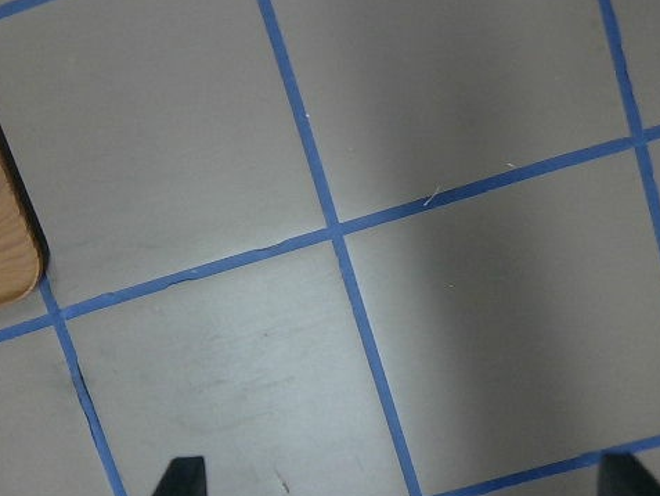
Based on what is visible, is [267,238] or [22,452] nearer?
[267,238]

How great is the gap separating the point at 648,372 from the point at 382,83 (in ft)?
1.01

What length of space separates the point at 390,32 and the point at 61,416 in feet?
1.35

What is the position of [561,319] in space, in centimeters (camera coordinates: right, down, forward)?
(18.2, 5.6, 50.1)

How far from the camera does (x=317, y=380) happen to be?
1.721 feet

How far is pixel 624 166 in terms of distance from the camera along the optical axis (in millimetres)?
479

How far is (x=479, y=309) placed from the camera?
0.51 m

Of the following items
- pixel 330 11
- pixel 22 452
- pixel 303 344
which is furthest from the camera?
pixel 22 452

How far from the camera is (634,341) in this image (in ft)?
1.64

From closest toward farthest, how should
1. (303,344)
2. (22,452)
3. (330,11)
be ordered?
(330,11), (303,344), (22,452)

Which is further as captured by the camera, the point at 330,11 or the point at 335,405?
the point at 335,405

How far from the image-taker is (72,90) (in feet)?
1.66

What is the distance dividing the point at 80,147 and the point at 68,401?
0.693 feet

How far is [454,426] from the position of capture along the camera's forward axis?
521 mm

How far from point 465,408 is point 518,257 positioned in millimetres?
130

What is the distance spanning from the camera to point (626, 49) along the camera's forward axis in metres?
0.47

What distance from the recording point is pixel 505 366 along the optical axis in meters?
0.51

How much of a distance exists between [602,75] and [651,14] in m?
0.06

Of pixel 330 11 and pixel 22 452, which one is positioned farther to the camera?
pixel 22 452

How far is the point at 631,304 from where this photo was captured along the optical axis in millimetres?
494

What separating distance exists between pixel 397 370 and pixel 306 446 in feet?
0.33

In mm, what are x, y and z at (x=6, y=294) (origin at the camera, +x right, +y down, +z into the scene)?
(-264, 38, 531)

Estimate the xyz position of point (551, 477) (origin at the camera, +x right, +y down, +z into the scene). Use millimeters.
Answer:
(181, 187, 521)
